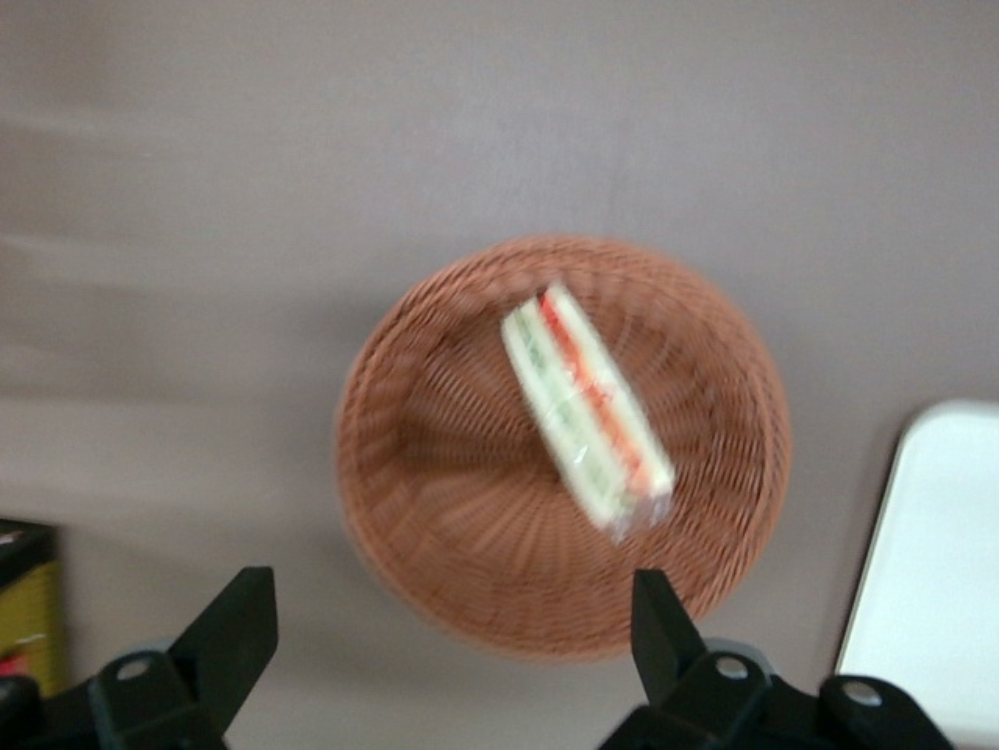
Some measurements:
the sandwich_width:
6 centimetres
distance camera to the basket:
44 centimetres
depth at the sandwich:
34 centimetres
the tray z distance from camera:
45 centimetres
